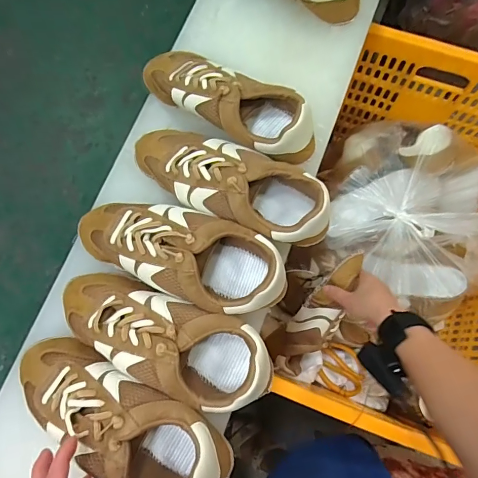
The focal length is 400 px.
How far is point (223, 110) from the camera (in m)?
0.443
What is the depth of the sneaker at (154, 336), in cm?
40.2
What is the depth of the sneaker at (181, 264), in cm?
42.2
